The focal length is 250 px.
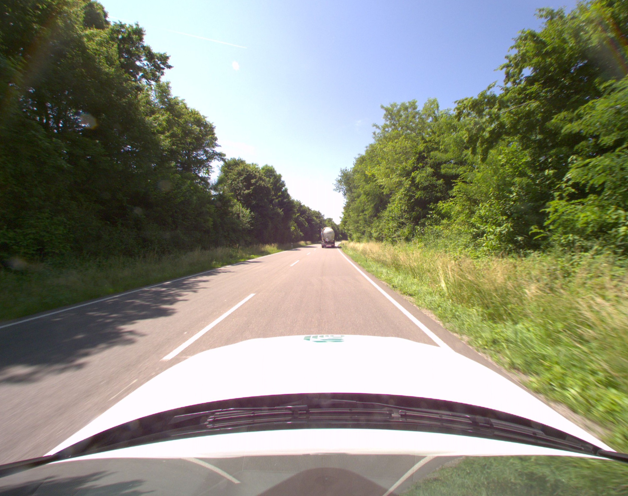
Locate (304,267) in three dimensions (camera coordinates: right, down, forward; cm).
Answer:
(-51, 108, 1408)

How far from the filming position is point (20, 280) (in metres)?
7.44

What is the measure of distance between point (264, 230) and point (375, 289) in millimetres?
36822

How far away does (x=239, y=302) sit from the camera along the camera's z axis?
6.26 meters

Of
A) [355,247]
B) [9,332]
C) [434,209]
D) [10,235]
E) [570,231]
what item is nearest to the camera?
[9,332]

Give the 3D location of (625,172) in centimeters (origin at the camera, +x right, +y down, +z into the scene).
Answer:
(710, -171, 551)

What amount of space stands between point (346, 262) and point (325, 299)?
10907 millimetres

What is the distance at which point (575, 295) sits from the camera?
12.7 feet

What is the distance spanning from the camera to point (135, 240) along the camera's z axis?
16.1 metres

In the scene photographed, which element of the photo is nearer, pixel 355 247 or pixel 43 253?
pixel 43 253

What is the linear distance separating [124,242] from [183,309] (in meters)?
12.0

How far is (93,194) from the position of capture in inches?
548

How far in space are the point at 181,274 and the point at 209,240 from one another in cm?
1418

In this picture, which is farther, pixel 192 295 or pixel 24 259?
pixel 24 259

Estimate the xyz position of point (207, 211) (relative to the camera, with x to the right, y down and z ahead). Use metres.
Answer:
(-10.35, -3.53, 25.00)

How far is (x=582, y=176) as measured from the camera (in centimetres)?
581

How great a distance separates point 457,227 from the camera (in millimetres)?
12255

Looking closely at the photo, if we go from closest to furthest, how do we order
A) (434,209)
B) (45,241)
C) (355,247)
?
(45,241)
(434,209)
(355,247)

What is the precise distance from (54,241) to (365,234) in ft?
115

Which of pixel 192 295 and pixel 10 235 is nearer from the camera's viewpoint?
pixel 192 295

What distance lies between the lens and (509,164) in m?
9.42

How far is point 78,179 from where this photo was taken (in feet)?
37.3

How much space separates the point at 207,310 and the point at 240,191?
38.6 meters
